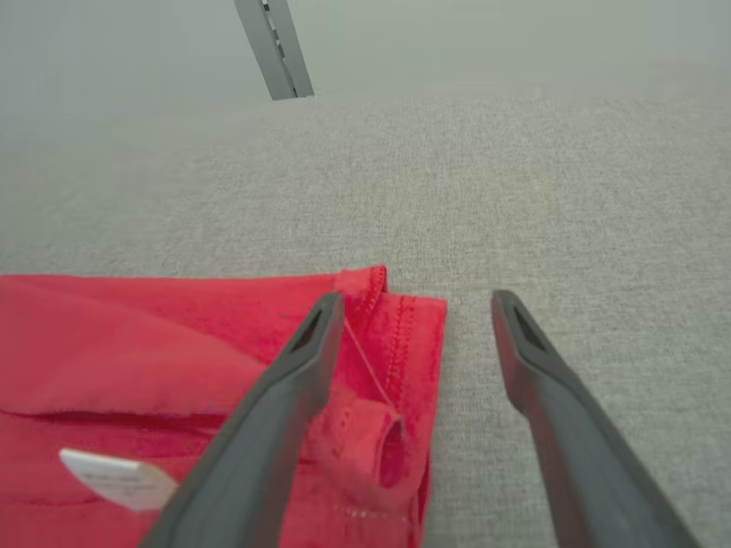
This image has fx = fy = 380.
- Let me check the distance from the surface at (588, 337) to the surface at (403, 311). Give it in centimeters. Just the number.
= 7
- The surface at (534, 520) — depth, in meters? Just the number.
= 0.10
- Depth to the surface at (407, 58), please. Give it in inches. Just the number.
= 23
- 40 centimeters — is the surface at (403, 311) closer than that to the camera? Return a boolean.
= true
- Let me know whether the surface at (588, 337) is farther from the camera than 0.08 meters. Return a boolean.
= true
